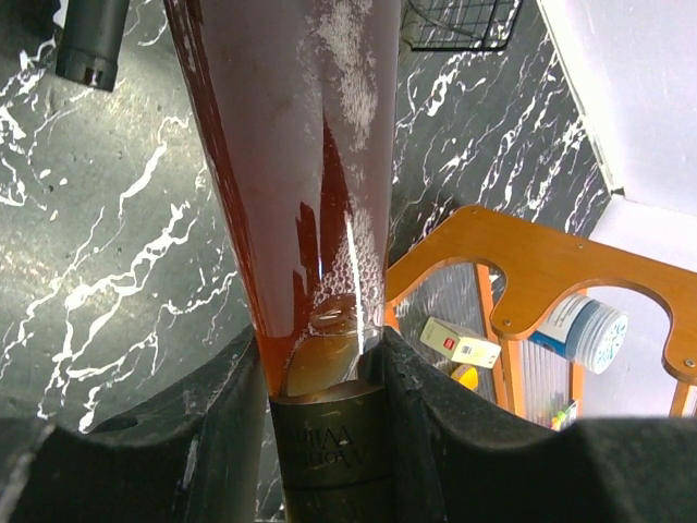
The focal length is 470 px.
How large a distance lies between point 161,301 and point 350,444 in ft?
1.021

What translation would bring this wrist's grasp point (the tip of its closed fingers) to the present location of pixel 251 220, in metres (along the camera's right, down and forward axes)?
(-0.012, -0.028, -0.050)

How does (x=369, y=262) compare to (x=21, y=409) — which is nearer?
(x=21, y=409)

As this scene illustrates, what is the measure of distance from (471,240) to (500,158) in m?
0.145

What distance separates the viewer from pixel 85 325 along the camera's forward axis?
0.347 meters

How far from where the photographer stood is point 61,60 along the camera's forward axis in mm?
238

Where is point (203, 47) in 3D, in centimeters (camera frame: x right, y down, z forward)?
(-2.7, -4.0, 8.7)

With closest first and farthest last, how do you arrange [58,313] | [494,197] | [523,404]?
1. [58,313]
2. [523,404]
3. [494,197]

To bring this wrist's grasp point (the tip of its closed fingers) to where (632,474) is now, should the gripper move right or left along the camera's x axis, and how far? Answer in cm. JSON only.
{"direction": "right", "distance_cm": 2.7}

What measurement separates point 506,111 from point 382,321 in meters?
0.556

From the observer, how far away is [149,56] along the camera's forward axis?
0.313 meters

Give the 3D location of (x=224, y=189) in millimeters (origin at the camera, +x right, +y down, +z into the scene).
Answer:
(-26, -15, 99)

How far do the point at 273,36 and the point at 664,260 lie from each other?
3.207ft

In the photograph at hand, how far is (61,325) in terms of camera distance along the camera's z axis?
0.335 meters

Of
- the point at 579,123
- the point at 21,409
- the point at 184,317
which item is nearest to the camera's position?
the point at 21,409

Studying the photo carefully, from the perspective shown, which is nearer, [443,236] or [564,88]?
[443,236]

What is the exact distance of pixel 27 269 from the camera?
30.9 centimetres

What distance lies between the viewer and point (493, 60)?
548mm

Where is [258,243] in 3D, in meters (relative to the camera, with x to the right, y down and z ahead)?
(-0.019, -0.004, 0.100)

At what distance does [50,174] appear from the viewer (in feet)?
0.981

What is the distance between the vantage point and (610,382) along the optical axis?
83.9cm

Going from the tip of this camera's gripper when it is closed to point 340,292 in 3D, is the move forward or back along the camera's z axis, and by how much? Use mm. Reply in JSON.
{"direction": "back", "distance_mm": 45}

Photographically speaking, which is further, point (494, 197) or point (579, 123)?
point (579, 123)

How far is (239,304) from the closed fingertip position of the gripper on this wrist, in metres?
0.299

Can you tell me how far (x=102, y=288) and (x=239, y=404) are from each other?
316 millimetres

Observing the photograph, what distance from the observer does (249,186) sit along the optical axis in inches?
3.76

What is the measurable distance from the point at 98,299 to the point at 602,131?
30.09 inches
